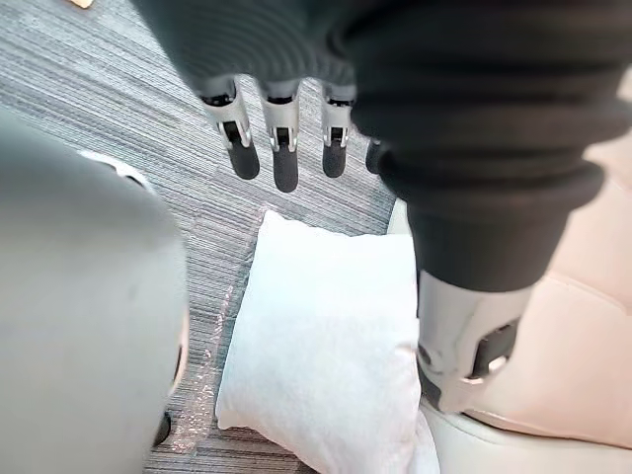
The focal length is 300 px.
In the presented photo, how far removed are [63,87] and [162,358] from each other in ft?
2.076

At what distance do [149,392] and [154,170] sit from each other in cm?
58.1

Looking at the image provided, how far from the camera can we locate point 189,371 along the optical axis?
1.862 feet

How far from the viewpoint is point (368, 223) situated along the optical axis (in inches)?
30.30

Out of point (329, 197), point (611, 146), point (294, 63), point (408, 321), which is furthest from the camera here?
point (329, 197)

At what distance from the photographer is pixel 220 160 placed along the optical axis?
0.628m

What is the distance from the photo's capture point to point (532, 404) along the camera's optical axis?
1.271ft

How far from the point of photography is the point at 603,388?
0.467 metres

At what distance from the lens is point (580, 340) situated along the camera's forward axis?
17.25 inches

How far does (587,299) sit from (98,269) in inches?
23.36

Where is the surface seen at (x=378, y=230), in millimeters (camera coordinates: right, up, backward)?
(143, 34, -780)

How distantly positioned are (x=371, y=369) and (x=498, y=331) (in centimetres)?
34.7

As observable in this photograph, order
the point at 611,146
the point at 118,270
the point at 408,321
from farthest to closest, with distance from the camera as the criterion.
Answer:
the point at 611,146 > the point at 408,321 > the point at 118,270

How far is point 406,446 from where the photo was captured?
356 mm

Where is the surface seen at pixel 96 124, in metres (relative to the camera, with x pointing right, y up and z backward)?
(-0.398, 0.207, -0.528)

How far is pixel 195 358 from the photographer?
57.2cm

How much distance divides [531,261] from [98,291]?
111 millimetres

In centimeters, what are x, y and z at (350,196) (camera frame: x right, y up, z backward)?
(6.6, 11.9, -75.1)

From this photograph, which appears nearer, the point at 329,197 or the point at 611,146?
the point at 611,146

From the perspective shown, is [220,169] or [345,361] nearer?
[345,361]

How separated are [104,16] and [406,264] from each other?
67.9cm

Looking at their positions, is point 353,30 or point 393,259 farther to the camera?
point 393,259

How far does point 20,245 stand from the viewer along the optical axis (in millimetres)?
75
